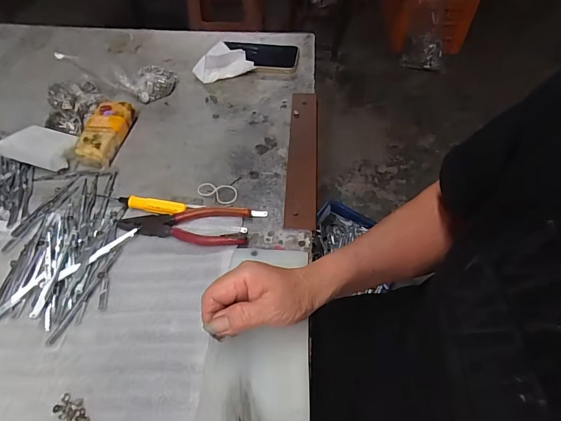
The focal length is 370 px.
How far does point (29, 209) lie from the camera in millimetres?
463

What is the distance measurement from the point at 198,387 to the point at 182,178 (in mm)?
257

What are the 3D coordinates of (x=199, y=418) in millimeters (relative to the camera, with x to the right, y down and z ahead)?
(-68, 175, 325)

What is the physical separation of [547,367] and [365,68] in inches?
66.77

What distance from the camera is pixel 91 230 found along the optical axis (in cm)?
43.1

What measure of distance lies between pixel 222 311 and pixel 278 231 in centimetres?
14.6

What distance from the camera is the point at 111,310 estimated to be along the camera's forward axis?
382 millimetres

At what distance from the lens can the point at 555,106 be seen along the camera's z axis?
1.117 feet

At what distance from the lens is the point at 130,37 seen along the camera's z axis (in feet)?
2.238

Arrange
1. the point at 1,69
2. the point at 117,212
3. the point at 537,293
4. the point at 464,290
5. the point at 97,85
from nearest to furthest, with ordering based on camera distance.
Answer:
1. the point at 537,293
2. the point at 464,290
3. the point at 117,212
4. the point at 97,85
5. the point at 1,69

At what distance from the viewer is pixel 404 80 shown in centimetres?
151.8

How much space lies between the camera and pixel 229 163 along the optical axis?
1.651 feet

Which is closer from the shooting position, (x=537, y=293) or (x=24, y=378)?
(x=537, y=293)

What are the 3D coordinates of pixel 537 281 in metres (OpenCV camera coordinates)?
(0.143, 0.039, 0.204)

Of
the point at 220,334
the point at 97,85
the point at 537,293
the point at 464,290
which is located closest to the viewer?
the point at 537,293

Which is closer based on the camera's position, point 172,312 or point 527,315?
point 527,315

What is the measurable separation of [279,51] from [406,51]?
1.079 metres

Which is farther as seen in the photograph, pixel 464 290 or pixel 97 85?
pixel 97 85

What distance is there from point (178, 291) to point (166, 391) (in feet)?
0.304

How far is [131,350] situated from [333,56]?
1.691 metres

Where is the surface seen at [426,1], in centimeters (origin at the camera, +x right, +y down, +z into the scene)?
(53.8, -76.9, 132.9)

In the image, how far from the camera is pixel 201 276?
0.396 metres

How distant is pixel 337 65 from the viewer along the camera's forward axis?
1698mm
